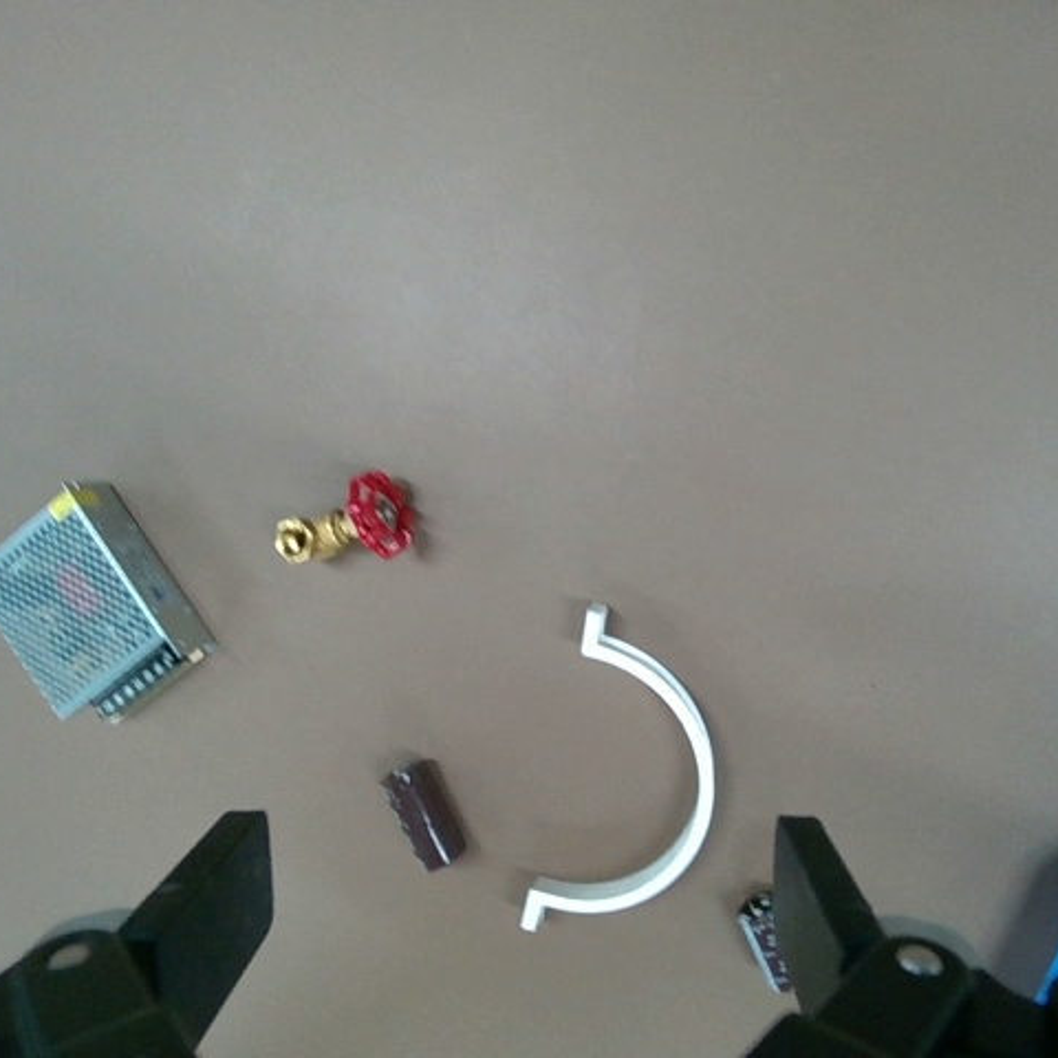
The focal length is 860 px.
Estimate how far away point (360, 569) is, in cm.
53.0
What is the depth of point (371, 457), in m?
0.521
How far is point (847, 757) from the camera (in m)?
0.485
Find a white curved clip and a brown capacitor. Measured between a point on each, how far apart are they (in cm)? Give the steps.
White curved clip: pixel (585, 898), depth ≈ 50.3 cm
Brown capacitor: pixel (419, 799), depth ≈ 51.2 cm
Difference across the image ≈ 11.4 cm
Depth difference = 51.2 - 50.3 = 0.9 cm
Straight-line distance = sqrt(difference across the image^2 + depth difference^2) = sqrt(11.4^2 + 0.9^2) = 11.4 cm
